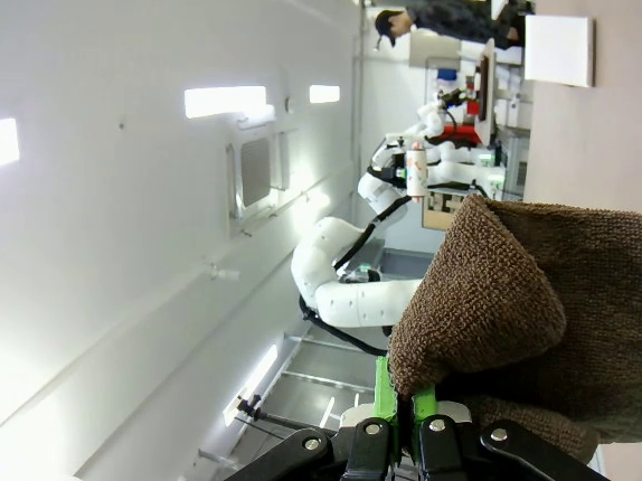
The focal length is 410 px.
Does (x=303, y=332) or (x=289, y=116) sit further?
(x=303, y=332)

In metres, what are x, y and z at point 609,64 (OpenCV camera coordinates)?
(0.367, -0.232, 0.396)

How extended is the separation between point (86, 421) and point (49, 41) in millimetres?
1849

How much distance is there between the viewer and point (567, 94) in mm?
591

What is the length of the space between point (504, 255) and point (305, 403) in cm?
393.3

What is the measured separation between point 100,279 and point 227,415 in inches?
74.01

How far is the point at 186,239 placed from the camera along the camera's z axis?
252.9 centimetres

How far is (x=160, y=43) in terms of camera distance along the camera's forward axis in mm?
2058

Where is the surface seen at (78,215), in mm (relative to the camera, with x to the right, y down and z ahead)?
(-1138, -130, 1691)

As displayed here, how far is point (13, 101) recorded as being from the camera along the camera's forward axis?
4.126 ft

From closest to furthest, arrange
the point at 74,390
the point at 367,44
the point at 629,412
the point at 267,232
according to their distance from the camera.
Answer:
the point at 629,412
the point at 74,390
the point at 267,232
the point at 367,44

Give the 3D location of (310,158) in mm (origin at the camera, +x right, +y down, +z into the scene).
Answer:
(-116, -902, 4412)

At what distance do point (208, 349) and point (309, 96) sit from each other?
277.5 centimetres

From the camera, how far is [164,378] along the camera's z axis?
2.384 meters

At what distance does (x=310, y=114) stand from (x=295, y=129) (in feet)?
1.420

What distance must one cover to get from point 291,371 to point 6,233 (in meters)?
3.244

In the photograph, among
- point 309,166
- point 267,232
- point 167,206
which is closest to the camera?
point 167,206

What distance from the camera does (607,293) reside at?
0.108 m

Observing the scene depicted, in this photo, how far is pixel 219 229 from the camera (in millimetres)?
2890

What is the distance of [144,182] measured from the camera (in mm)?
2115

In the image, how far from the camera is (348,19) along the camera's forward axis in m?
5.239

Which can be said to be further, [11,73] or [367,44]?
[367,44]

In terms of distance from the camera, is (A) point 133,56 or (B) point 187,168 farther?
(B) point 187,168
